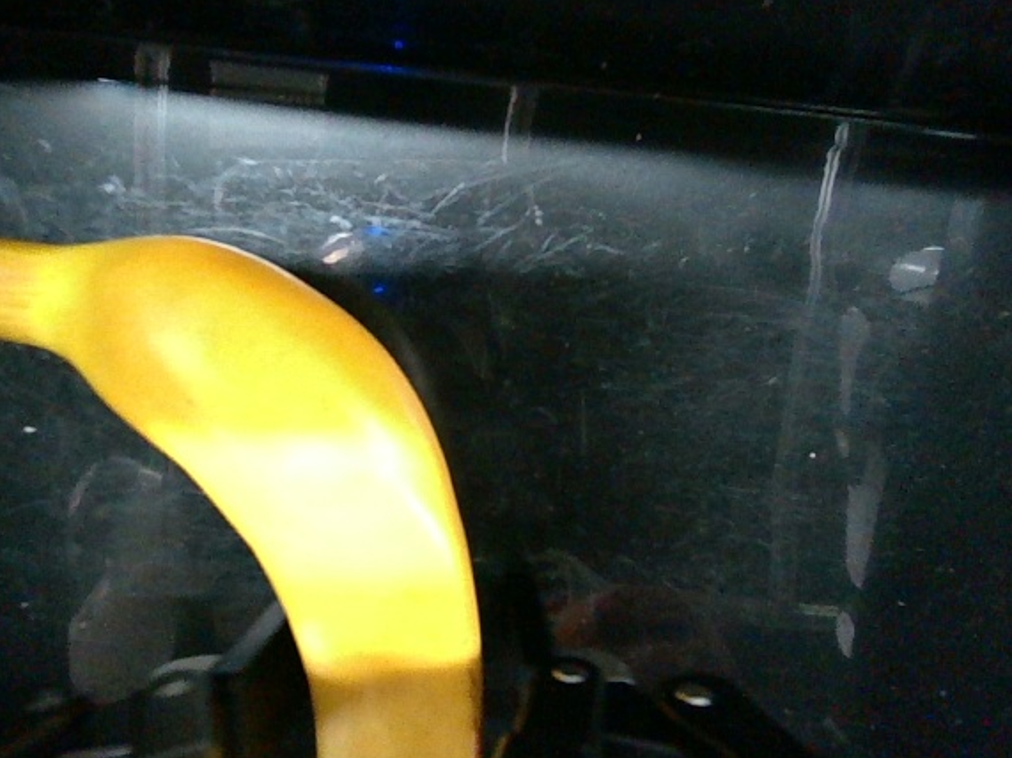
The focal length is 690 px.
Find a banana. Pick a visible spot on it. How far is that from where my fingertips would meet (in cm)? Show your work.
Where the fingertips would meet: at (407, 617), depth ≈ 16.4 cm
Banana: at (303, 495), depth ≈ 11.2 cm
Forward = object depth - fingertip depth = 11.2 - 16.4 = -5.2 cm
Right of the fingertips ≈ -1.4 cm
Down from the fingertips ≈ -4.0 cm
Total distance = √(forward² + right² + down²) = √((-5.2)² + (-1.4)² + (-4.0)²) = 6.7 cm
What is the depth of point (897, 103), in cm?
13.3
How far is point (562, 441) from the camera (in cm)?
14.7
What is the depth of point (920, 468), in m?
0.15
